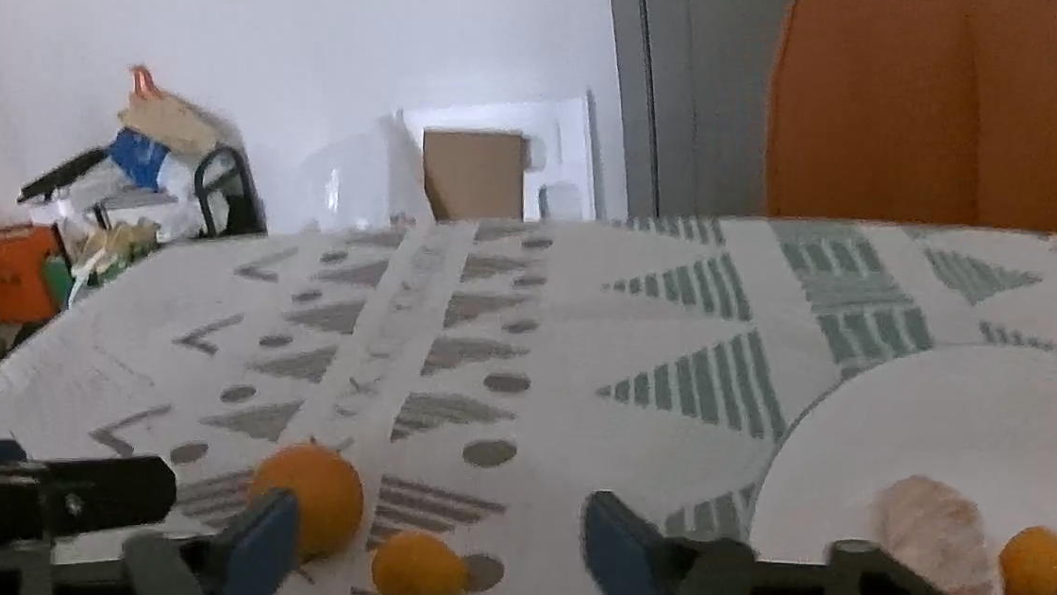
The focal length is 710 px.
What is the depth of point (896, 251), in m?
0.32
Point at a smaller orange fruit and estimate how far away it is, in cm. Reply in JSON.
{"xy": [416, 572], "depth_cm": 19.3}
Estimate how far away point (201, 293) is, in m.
0.42
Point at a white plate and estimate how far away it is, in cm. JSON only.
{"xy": [1034, 435], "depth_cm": 17.1}
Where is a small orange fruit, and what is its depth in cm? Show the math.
Location: (316, 474)
Opposite edges: (274, 454), (352, 537)
Apparent span = √((352 - 274)² + (537 - 454)²) = 114 px
Actual span ≈ 3.7 cm
Distance from the camera = focal length · actual span / apparent span = 710 · 3.7 / 114 = 23.0 cm
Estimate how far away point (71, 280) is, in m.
1.94
